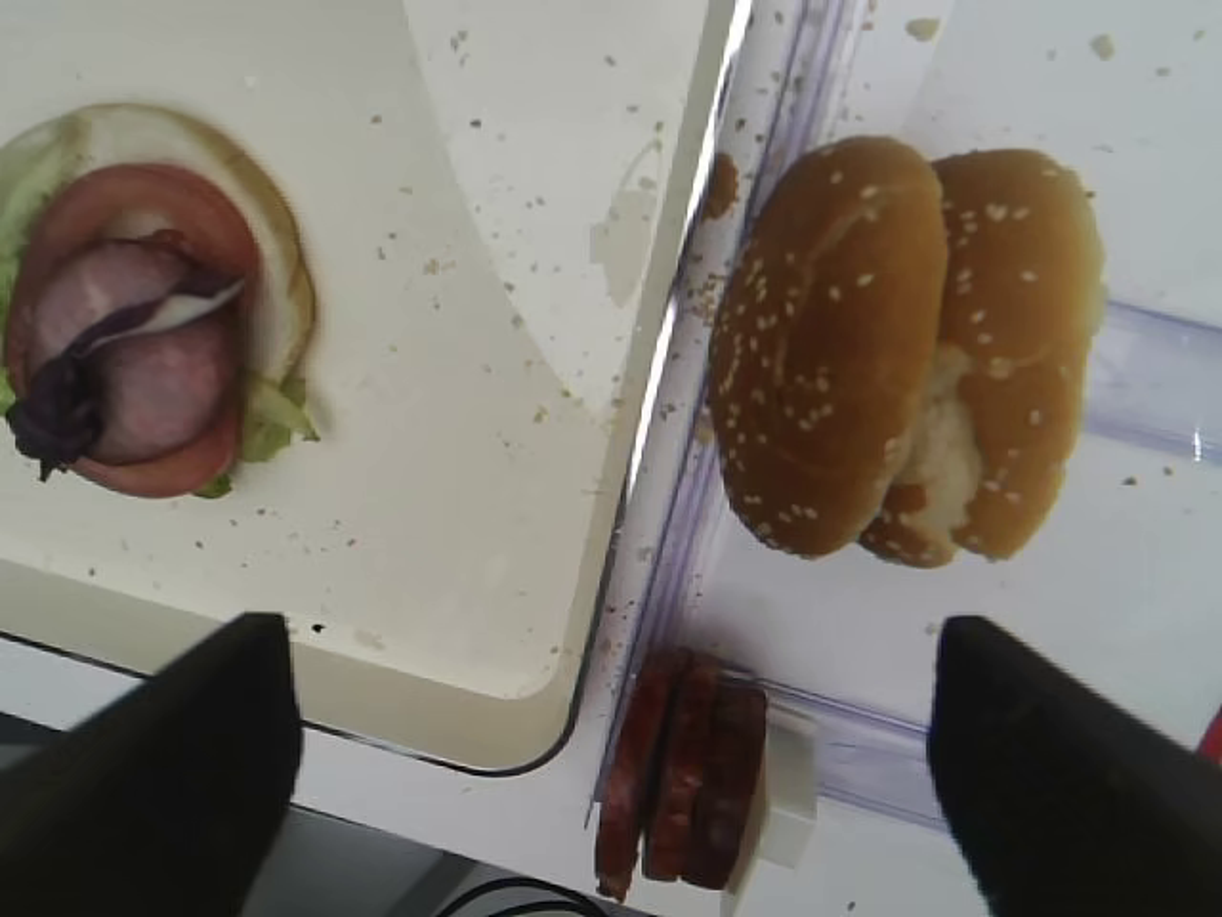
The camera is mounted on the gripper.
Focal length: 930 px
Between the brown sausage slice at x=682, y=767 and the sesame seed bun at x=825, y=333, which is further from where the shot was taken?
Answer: the brown sausage slice
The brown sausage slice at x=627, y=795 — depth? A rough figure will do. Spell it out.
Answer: nine inches
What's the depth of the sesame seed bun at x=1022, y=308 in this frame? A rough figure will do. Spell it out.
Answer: six inches
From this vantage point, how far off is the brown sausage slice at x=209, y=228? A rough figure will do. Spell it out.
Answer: ten inches
